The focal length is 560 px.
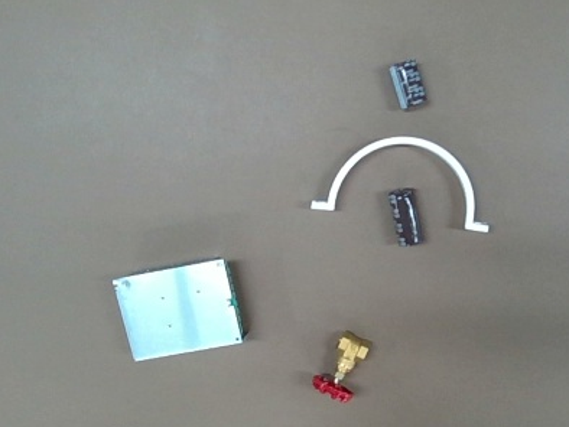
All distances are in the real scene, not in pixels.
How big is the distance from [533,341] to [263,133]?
1.307 ft

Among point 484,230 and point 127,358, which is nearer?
point 484,230

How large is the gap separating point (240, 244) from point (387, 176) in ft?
0.615

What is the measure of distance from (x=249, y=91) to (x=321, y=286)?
23.6cm

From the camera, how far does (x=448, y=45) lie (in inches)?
24.06

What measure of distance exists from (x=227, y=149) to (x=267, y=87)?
0.272 ft

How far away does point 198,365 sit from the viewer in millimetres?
682

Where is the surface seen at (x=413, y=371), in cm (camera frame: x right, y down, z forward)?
(15.5, 19.0, 65.0)

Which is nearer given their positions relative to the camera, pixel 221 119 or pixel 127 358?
pixel 221 119

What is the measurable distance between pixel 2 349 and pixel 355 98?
1.724 feet

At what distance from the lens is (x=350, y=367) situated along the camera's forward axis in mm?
633

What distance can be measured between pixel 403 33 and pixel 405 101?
75mm

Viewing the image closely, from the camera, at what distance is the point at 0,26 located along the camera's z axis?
67.1cm

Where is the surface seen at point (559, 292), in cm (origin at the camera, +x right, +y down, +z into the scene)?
(32.1, 9.1, 61.9)

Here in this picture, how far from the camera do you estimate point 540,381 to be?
24.87 inches

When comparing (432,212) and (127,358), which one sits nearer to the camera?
(432,212)

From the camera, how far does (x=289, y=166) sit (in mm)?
646

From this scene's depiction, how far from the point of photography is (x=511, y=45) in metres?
0.602

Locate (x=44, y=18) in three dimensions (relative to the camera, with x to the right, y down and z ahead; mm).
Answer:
(-265, -216, 664)

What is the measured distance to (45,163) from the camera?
68.1cm

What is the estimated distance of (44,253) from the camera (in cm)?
69.2
